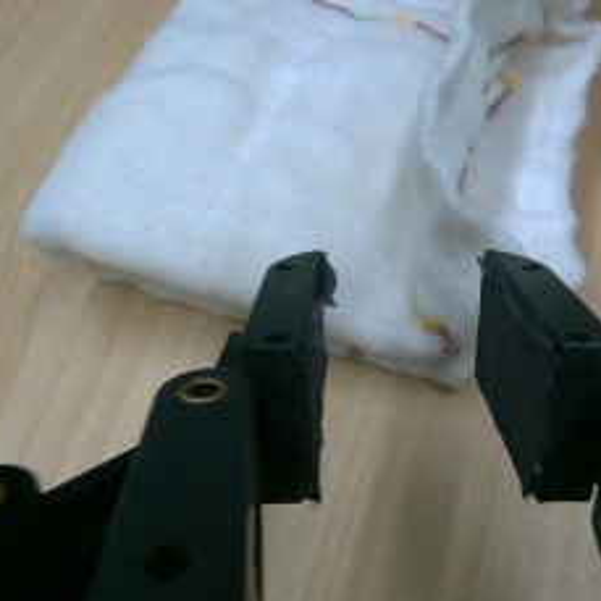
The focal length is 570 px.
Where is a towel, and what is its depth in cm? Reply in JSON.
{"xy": [334, 145], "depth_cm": 15.2}
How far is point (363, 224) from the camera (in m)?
0.14
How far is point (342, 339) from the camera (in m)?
0.14
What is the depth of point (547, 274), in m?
0.10
